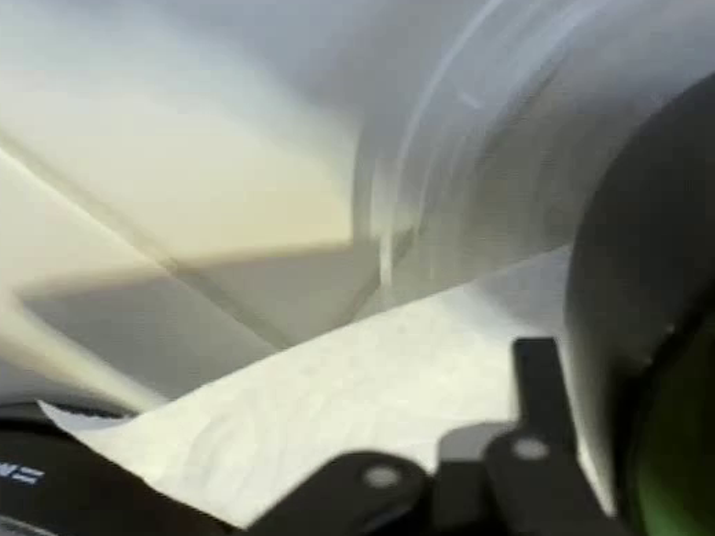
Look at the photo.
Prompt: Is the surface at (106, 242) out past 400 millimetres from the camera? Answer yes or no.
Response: No

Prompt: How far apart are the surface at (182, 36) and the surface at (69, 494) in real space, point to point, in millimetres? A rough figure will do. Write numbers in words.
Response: One hundred nineteen millimetres

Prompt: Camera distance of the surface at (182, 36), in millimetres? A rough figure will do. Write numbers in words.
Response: Two hundred fifty-six millimetres

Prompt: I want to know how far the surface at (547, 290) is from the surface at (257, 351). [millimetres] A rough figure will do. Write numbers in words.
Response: Eighty-six millimetres

